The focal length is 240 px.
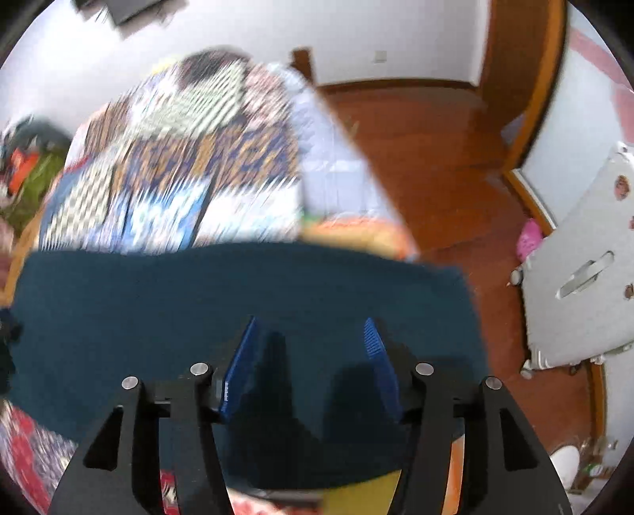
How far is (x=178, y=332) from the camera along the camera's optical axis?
0.497 ft

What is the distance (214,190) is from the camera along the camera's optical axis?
0.893 ft

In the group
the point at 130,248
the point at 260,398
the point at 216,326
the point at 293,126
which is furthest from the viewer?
the point at 293,126

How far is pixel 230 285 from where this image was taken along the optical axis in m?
0.17

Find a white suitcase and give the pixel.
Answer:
(587, 269)

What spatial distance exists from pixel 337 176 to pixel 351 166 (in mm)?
28

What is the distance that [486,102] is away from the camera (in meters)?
1.17

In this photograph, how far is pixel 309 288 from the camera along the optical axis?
0.567ft

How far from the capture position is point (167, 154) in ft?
0.99

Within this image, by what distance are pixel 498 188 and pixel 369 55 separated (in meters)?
1.10

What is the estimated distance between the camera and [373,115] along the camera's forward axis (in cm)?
112.6

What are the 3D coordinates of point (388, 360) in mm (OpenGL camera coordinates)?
(29, -36, -82)

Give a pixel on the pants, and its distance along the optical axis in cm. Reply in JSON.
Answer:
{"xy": [198, 293], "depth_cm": 16.7}

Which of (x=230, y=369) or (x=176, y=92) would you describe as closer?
(x=230, y=369)

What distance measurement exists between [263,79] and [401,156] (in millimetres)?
786

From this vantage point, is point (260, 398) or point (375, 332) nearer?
point (375, 332)

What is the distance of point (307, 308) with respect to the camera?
16.6 centimetres

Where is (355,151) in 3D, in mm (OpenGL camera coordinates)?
(63, 156, -315)

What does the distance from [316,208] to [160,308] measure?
6.99 inches
